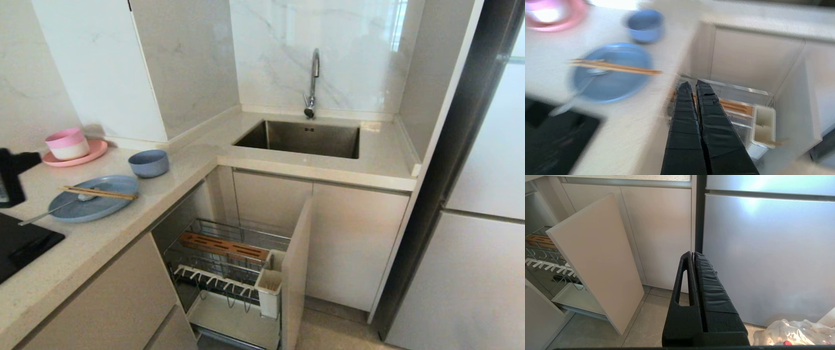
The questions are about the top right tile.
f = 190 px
The range from the camera to the rack seen at [739, 107] is 71 centimeters.
Measured from the camera, the spot at pixel [616, 172] is 33 centimeters away.
The segment joining the spot at pixel [711, 72] and the spot at pixel [669, 26] has a length of 36 centimeters.
The distance between the lens and the spot at pixel [595, 15] is 66 centimeters.
Relative to the camera, the spot at pixel [548, 170] sits at a depth of 34 centimeters.
A string stretched from the rack seen at [739, 107] to the spot at pixel [548, 170] would measure 61 centimeters.
